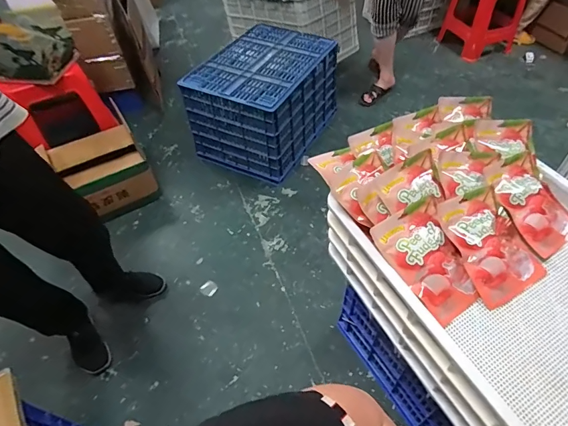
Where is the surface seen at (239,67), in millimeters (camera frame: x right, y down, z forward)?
(-189, -631, 1641)

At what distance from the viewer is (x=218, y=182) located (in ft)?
5.79

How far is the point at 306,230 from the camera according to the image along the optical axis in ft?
5.17

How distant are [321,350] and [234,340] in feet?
0.98

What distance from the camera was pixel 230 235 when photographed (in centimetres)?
157.3

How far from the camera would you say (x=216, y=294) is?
4.660 feet

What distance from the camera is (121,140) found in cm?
161.1

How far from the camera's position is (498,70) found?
95.22 inches

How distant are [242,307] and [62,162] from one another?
936 millimetres

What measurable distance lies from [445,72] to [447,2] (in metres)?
0.57

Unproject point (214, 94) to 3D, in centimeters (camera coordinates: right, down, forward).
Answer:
(-27.3, -46.8, 150.9)

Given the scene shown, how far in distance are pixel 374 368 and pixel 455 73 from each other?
1881 mm

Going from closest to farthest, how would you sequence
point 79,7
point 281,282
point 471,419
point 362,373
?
point 471,419, point 362,373, point 281,282, point 79,7

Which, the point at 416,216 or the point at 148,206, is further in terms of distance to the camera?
the point at 148,206

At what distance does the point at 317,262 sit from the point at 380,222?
2.620ft

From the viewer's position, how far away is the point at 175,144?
6.211 ft

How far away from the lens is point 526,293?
2.169 feet

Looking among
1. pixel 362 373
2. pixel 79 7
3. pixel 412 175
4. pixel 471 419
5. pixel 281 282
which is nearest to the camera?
pixel 471 419

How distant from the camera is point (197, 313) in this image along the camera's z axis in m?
1.37

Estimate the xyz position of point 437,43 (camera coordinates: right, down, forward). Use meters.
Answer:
(1.073, -1.191, 2.522)

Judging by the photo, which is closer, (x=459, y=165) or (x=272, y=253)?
(x=459, y=165)

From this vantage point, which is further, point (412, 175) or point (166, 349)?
point (166, 349)

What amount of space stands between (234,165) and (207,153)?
0.492ft
